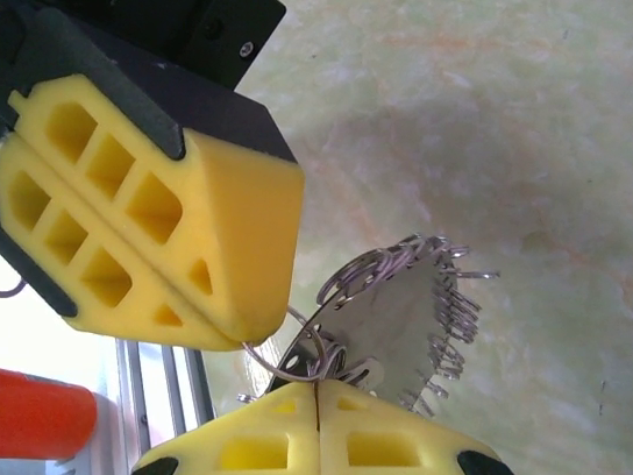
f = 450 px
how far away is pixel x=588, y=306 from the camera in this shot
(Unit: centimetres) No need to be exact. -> Maybe 27 centimetres.
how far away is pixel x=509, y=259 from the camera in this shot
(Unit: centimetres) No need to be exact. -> Maybe 29 centimetres.
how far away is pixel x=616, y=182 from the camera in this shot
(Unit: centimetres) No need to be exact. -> Maybe 29 centimetres.
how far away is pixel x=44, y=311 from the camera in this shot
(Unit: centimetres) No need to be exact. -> Maybe 41 centimetres.
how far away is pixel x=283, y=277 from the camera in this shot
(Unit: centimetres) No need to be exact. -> Maybe 9 centimetres.
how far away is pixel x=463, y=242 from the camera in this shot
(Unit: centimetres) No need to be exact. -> Maybe 31 centimetres.
